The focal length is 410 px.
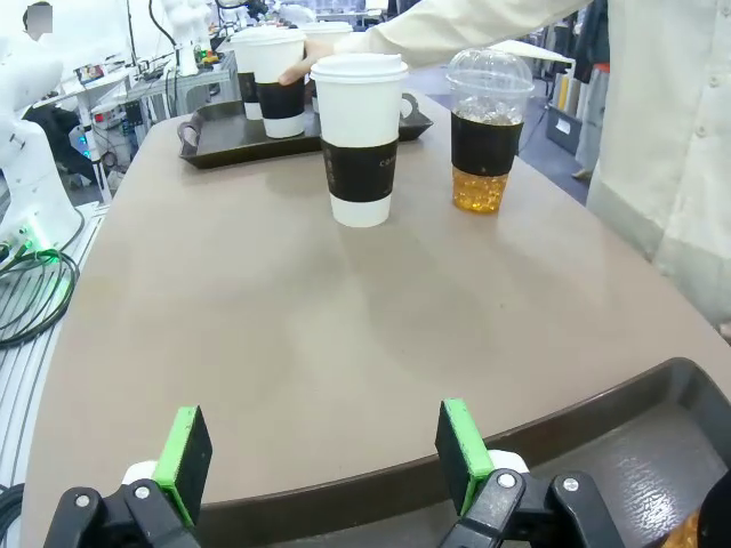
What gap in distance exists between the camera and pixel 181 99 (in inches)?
79.85

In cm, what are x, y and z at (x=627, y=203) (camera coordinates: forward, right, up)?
(43.0, 31.9, 10.0)

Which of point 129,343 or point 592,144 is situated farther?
point 592,144

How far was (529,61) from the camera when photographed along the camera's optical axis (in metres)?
1.826

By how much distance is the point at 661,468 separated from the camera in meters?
0.202

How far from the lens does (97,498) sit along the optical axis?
0.072 meters

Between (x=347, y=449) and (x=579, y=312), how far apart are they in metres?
0.225

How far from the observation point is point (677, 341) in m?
0.289

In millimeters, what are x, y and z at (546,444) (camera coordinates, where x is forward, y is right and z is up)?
(217, 107, -95)

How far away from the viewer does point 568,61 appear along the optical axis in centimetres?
183.3

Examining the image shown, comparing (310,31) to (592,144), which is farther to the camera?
(592,144)

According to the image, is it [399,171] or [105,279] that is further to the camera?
[399,171]

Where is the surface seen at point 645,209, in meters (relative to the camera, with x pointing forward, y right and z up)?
(0.402, 0.327, 0.089)

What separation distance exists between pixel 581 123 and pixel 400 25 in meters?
2.754

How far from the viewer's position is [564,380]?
269 millimetres

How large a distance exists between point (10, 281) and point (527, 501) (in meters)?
0.874

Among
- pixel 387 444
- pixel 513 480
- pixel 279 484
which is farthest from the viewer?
pixel 387 444

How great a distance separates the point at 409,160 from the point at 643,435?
0.454m

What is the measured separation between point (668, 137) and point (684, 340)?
222 mm

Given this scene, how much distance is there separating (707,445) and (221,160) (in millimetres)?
635

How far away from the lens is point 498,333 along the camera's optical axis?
1.004ft

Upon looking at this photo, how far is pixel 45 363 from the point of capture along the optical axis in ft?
1.468

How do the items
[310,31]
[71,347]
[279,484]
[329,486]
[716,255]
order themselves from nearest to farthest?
[329,486], [279,484], [71,347], [716,255], [310,31]
